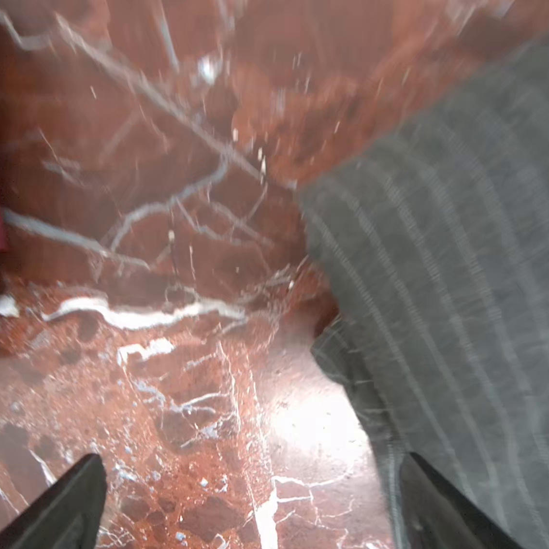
Find how much the cloth seen at (x=512, y=238) is above or below the end effector axis, per the wrist camera. -> 0.055 metres up
Tell me the sideways distance I'd have to cover to line up with the cloth seen at (x=512, y=238). -> 0.083 metres to the right
The cloth seen at (x=512, y=238): still ahead of the fingertips after they advance 0.02 metres in the direction they face? Write 1 for yes and 0 for no. -> 1
